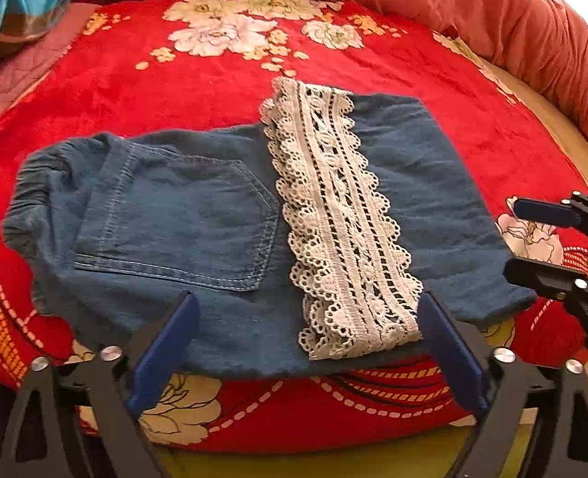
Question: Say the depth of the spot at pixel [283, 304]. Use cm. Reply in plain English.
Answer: The depth of the spot at pixel [283, 304] is 15.0 centimeters.

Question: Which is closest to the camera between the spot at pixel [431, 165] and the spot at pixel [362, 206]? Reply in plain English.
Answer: Weighing the spot at pixel [431, 165] against the spot at pixel [362, 206] for camera distance, the nearer is the spot at pixel [362, 206].

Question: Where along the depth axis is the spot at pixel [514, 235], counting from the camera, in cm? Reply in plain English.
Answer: Measured from the camera, the spot at pixel [514, 235] is 20.1 centimeters away.

